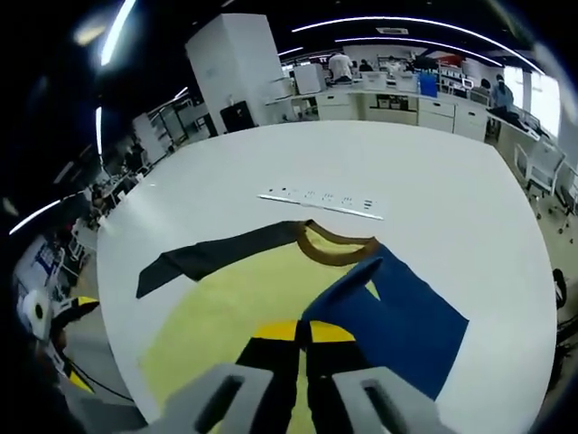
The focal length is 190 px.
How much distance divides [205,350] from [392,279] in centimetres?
28.8

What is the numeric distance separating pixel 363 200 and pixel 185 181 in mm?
744

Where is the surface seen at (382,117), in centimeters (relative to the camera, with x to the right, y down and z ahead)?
(167.5, -228.5, 307.6)

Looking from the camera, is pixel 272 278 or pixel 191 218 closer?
pixel 272 278

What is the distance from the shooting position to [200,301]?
0.902 feet

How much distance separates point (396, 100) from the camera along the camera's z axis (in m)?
3.175

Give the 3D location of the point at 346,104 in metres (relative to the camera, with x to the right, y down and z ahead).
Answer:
(0.519, -1.403, 1.719)

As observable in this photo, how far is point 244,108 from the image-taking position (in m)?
2.118

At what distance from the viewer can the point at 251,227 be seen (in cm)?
38.1

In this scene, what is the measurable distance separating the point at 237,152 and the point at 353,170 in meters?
0.565

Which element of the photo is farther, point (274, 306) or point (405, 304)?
point (274, 306)

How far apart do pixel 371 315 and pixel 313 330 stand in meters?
0.140

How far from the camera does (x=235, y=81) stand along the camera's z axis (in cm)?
193.8

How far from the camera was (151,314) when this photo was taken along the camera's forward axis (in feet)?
0.905

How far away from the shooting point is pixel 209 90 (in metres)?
2.146

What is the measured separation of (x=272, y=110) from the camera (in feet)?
7.990

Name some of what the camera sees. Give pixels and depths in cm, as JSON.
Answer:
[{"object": "table", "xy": [433, 181], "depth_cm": 35.3}, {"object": "brown collar", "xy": [339, 246], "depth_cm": 29.3}, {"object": "yellow shirt", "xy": [217, 317], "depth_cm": 25.2}, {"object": "blue sleeve", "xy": [397, 317], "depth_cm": 19.4}]

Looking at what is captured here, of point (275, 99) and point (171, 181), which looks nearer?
point (171, 181)
